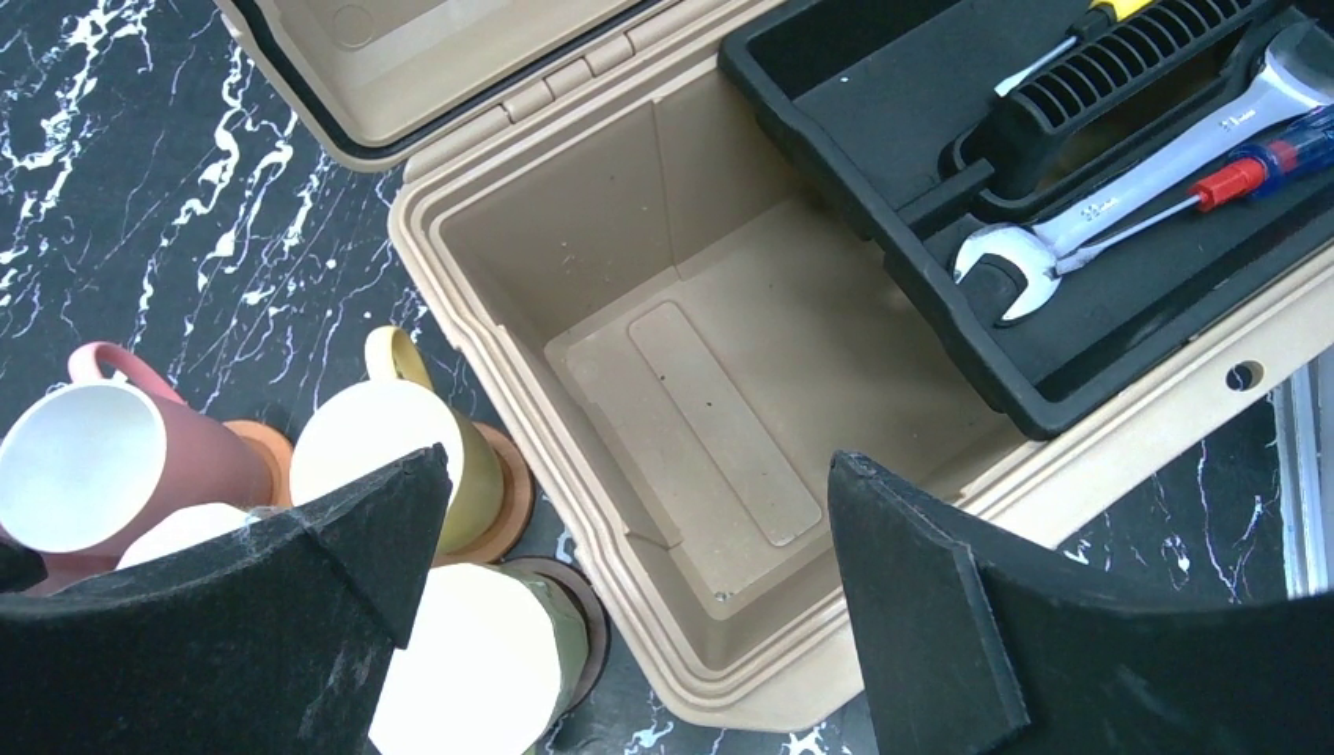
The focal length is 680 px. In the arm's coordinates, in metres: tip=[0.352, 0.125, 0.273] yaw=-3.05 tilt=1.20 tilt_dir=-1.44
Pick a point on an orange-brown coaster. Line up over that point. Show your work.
Orange-brown coaster: pixel (516, 510)
Where the gripper would land: (688, 556)
Gap right in the picture ~ -0.100 m
Gap up in the picture ~ 0.027 m
Picture right, in the arm's axes = (cos(yaw), sin(yaw)) = (cos(-3.05), sin(-3.05)) = (-0.996, -0.091)
Picture up, in the arm's axes = (-sin(yaw), cos(yaw)) = (0.091, -0.996)
Move = gap right * picture right + gap up * picture up = -0.100 * (-0.996, -0.091) + 0.027 * (0.091, -0.996) = (0.102, -0.018) m
Target = tip + move = (0.352, 0.125) + (0.102, -0.018) = (0.454, 0.107) m
Distance to move = sqrt(0.102**2 + (-0.018)**2) = 0.104 m
Lined up already (within 0.02 m)? 0.104 >= 0.02, so no
